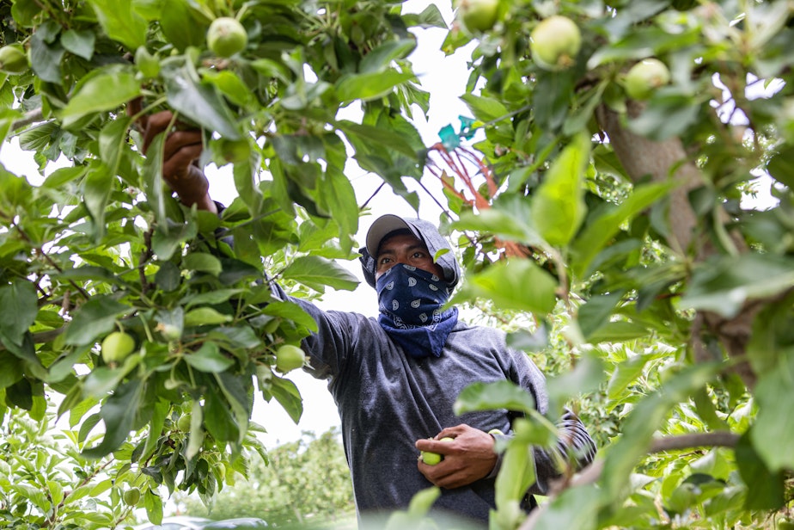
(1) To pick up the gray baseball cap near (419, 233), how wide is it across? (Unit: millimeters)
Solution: 164
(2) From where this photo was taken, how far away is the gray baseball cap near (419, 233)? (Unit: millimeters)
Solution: 1974
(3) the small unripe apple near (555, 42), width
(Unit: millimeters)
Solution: 40
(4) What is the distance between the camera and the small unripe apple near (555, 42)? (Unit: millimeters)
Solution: 872
